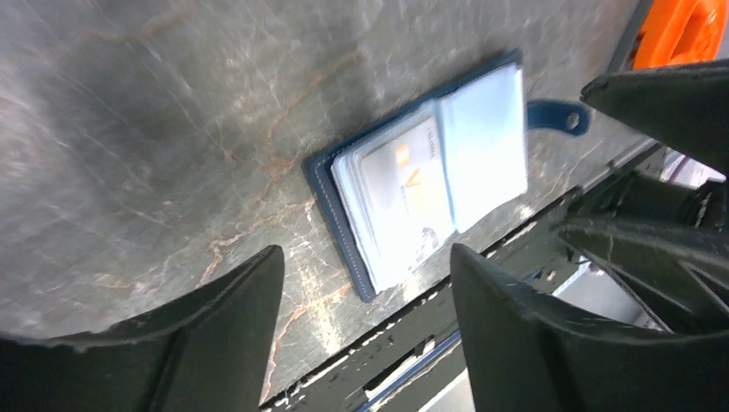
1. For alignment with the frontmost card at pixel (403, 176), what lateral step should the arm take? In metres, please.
0.020 m to the right
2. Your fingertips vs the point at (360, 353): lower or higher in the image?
higher
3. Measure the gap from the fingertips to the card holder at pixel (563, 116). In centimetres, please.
approx. 17.7 cm
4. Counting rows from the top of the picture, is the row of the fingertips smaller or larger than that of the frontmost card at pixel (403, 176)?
larger
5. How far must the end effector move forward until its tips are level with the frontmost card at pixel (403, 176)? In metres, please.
approx. 0.062 m
